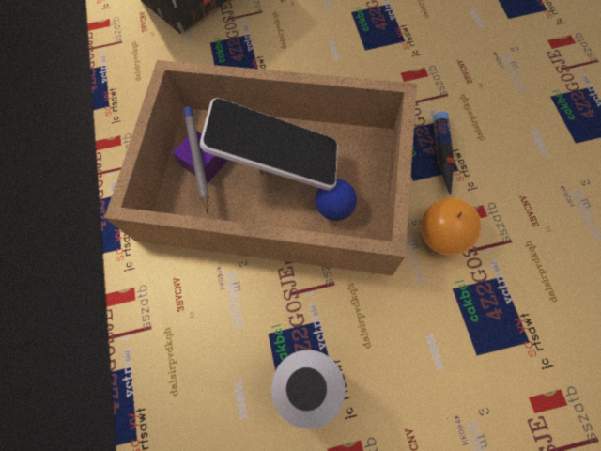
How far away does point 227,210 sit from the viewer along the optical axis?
50.3 centimetres

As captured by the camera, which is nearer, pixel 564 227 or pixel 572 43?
pixel 564 227

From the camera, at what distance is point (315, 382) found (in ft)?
1.020

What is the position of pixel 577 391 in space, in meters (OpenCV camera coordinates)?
(0.275, 0.164, 0.420)

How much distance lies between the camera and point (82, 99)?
132.3 centimetres

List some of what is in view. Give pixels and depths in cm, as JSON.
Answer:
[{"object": "phone", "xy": [269, 144], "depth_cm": 44.0}, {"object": "marker", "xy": [444, 147], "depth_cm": 50.2}, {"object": "bottle", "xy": [308, 389], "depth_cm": 31.0}, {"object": "pen", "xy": [196, 157], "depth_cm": 48.0}]

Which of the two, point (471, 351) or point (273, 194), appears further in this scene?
point (273, 194)

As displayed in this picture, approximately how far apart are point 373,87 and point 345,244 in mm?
185

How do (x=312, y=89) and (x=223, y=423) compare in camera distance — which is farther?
(x=312, y=89)

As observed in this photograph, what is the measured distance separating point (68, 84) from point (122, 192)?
1144 millimetres

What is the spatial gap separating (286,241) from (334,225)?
0.313 ft

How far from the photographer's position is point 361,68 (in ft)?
1.870

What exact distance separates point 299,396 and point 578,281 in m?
0.343

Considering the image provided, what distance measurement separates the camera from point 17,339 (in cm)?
106.9

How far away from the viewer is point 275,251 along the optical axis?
1.471 ft

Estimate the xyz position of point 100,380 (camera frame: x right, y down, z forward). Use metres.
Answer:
(-0.485, 0.374, 1.026)

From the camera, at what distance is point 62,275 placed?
1.123 m

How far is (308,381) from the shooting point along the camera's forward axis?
1.022 ft
